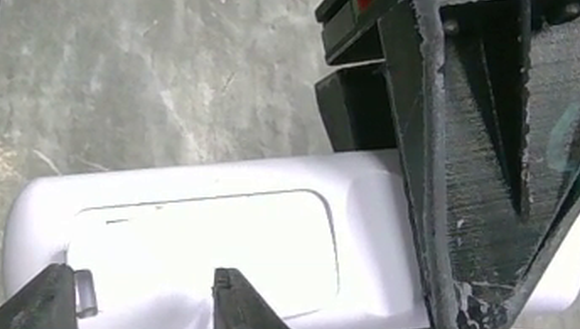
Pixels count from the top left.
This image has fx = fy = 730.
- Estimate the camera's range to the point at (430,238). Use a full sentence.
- The camera sees the point at (430,238) at a depth of 16.7 cm.
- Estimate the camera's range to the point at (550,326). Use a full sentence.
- The camera sees the point at (550,326) at a depth of 50.0 cm.
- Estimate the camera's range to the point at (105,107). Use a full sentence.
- The camera sees the point at (105,107) at a depth of 36.0 cm.
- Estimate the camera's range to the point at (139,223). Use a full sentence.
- The camera sees the point at (139,223) at a depth of 15.7 cm.
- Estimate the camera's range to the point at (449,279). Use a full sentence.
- The camera sees the point at (449,279) at a depth of 16.8 cm.
